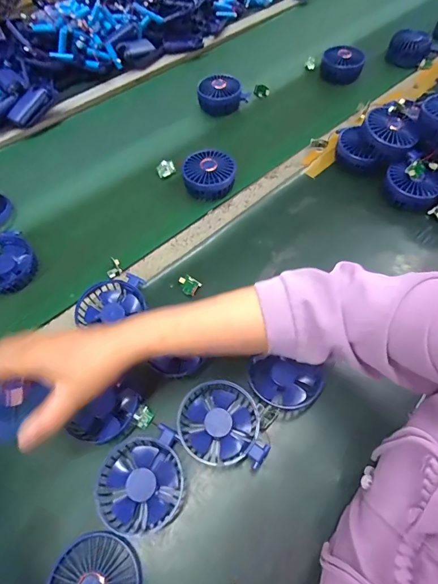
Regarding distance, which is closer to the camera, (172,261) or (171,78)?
(172,261)

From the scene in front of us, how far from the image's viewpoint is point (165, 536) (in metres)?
0.368

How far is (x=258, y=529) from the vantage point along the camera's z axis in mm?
372

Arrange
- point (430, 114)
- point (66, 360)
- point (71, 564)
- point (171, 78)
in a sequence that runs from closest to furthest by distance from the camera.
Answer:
point (66, 360) < point (71, 564) < point (430, 114) < point (171, 78)

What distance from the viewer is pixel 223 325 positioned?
13.33 inches

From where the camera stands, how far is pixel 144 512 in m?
0.372

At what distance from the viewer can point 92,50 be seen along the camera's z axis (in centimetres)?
74.7

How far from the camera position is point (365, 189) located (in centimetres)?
60.3

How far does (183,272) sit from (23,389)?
0.258m

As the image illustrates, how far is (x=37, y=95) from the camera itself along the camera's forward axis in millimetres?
678

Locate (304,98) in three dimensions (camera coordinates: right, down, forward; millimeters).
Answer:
(181, -408, 762)

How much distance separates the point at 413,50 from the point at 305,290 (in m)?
0.758

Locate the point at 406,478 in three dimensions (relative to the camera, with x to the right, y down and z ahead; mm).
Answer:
(142, 141, 273)

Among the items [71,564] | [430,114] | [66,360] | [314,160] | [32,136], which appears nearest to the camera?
[66,360]

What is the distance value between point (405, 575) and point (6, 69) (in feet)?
3.043

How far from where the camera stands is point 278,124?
768mm

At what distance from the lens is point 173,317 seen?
33.7 centimetres

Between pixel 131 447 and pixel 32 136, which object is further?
pixel 32 136

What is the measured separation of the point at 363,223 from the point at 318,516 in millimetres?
418

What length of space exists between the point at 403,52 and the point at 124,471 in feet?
3.136

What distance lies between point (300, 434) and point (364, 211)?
366 mm

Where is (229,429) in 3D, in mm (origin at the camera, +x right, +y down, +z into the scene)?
(12, 153, 403)

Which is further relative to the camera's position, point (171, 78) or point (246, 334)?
point (171, 78)
